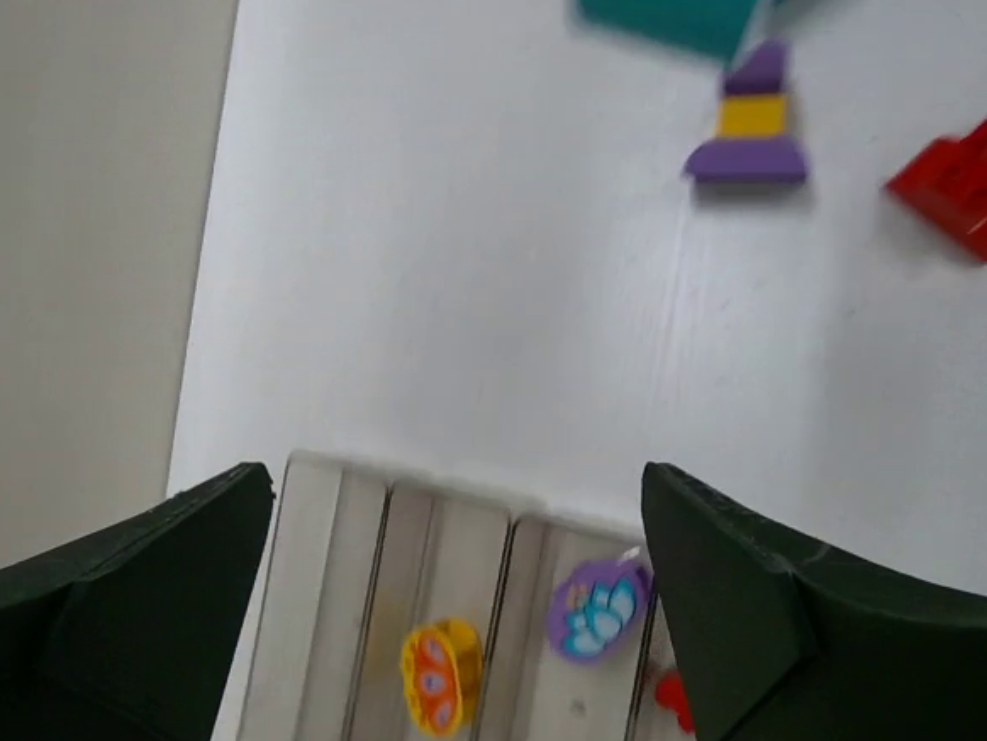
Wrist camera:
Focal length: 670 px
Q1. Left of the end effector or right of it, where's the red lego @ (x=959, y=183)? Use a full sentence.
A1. Measured against the claw, the red lego @ (x=959, y=183) lies right.

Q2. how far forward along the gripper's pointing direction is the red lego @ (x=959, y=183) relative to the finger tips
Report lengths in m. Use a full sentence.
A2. Along where the gripper points, the separation between its tips and the red lego @ (x=959, y=183) is 0.188m.

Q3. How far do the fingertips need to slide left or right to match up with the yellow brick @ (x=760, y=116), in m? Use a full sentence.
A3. The sideways correction needed to align the end effector with the yellow brick @ (x=760, y=116) is 0.153m to the right.

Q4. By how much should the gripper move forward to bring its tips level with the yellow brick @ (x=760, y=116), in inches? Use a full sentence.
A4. To be level with the yellow brick @ (x=760, y=116), the gripper must still advance 9.7in.

